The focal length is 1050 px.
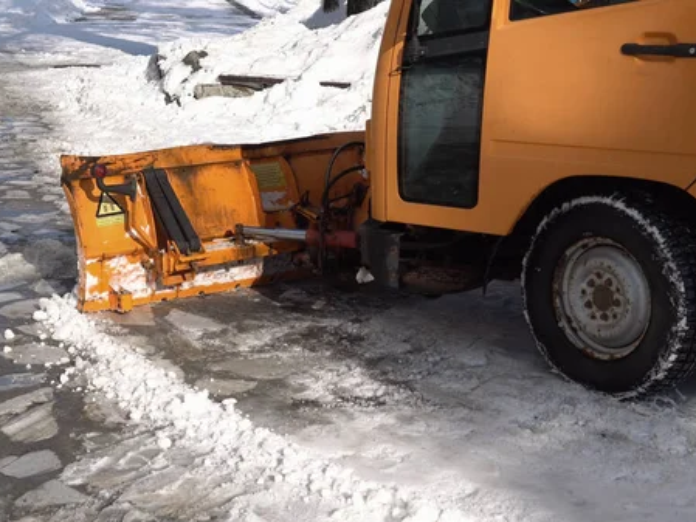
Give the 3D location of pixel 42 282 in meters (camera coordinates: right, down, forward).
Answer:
(-1.94, 0.14, 6.63)

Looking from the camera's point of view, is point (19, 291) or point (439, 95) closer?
point (439, 95)

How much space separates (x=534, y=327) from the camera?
15.8 feet

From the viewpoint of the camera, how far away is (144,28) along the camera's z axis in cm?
2449

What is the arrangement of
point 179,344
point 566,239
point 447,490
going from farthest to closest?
point 179,344
point 566,239
point 447,490

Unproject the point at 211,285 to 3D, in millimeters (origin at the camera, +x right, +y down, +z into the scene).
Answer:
(-822, 149, 6330)

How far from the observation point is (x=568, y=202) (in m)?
4.57

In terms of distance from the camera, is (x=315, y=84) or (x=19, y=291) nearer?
(x=19, y=291)

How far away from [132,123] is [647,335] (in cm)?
957

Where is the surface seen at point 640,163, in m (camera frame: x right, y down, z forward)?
(1.16, -0.39, 4.22)

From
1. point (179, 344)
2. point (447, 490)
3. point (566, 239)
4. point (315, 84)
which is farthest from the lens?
point (315, 84)

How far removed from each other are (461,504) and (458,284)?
180 cm

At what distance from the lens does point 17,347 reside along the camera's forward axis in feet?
18.2

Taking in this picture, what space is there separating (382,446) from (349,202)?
7.73 ft

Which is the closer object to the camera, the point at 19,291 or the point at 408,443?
the point at 408,443

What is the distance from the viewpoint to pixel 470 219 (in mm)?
4879

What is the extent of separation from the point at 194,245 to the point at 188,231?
0.30 ft

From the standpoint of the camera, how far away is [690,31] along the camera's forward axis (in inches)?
158

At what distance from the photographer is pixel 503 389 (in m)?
4.86

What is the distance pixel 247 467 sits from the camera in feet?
13.4

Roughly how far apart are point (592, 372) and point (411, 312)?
1.65 m

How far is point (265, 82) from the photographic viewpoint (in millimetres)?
13311

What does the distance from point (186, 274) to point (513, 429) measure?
2.48 meters
